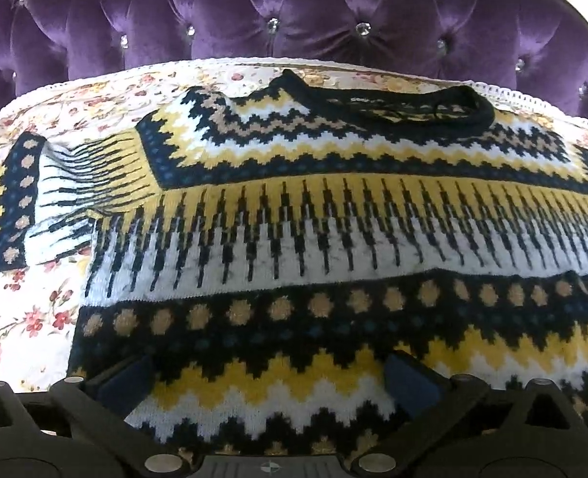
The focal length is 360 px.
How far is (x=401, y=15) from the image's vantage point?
1.012ft

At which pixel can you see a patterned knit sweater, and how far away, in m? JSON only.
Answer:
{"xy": [322, 251], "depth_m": 0.171}

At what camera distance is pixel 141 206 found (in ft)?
0.63

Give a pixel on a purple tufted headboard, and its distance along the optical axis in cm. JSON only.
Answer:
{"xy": [273, 13], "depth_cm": 33.1}

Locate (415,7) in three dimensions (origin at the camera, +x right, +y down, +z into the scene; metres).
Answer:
(0.126, -0.239, 0.300)

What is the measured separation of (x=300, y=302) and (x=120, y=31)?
16.30 inches

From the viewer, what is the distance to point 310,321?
0.474ft

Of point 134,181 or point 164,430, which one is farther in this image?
point 134,181

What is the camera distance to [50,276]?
167 mm

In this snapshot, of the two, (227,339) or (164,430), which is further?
(227,339)

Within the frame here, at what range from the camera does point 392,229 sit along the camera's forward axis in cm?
18.3

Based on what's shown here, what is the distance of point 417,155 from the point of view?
233mm

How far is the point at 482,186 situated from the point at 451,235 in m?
0.06

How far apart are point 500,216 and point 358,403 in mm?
144

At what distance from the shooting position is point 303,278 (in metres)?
0.16

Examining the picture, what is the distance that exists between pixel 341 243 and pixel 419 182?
0.08m

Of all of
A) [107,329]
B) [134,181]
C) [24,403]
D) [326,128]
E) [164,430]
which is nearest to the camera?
[24,403]

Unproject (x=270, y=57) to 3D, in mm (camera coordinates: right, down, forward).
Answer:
(-22, -193, 351)

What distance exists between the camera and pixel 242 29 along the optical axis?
346mm
